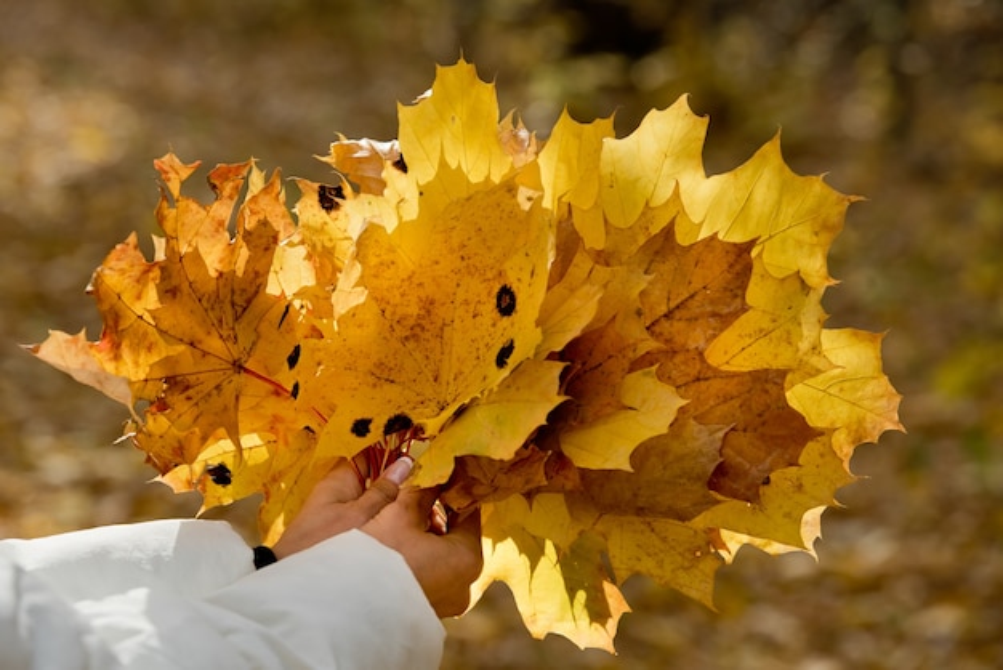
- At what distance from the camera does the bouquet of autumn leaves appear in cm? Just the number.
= 93.3
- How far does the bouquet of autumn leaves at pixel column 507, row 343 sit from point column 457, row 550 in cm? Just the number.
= 12.9
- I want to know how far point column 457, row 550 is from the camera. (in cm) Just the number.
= 99.4
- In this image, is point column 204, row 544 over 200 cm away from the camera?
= no
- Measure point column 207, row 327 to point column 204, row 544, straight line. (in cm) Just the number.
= 11.5
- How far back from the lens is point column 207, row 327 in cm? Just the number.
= 99.1
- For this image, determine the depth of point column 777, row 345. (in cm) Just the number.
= 97.6
